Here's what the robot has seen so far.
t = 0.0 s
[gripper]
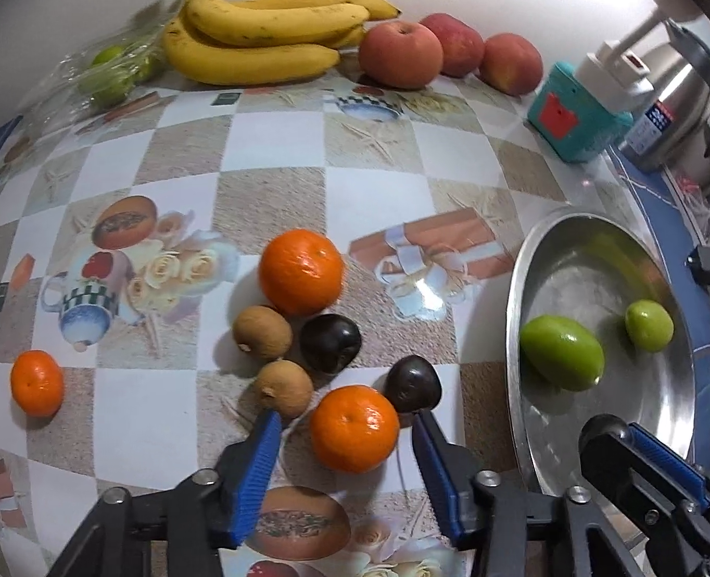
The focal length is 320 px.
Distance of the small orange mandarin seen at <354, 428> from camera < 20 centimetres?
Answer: yes
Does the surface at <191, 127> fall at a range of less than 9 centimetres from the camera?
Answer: no
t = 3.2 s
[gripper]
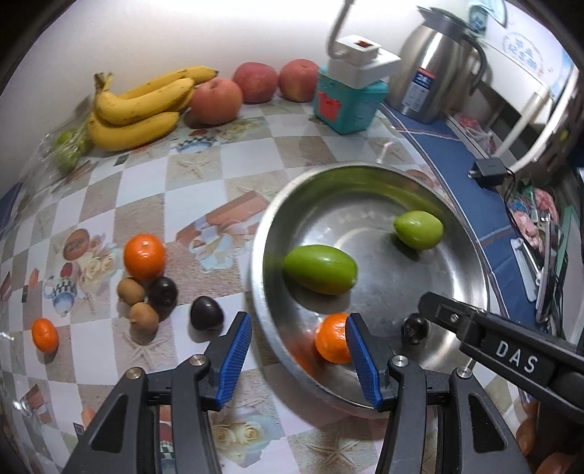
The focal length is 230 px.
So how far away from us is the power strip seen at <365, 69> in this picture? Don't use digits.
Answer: nineteen centimetres
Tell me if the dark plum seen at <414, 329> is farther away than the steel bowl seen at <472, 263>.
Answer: no
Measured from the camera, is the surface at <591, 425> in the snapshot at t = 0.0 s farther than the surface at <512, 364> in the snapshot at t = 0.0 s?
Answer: no
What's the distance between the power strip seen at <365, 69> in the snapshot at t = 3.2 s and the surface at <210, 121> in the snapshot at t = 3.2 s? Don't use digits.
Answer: twenty-one centimetres
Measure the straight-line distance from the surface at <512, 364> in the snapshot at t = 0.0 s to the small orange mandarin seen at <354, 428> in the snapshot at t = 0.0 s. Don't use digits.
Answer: eight centimetres
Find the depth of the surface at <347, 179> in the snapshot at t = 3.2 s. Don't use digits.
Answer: twenty-two centimetres
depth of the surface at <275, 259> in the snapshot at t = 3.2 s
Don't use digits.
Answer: seventeen centimetres
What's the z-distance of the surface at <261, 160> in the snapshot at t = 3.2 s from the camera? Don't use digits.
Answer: twenty-five centimetres
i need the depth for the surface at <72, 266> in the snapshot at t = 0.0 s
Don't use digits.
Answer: fifteen centimetres
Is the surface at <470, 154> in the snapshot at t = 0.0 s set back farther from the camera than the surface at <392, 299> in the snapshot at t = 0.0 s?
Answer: yes
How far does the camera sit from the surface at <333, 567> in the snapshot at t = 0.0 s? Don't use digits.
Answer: eleven centimetres
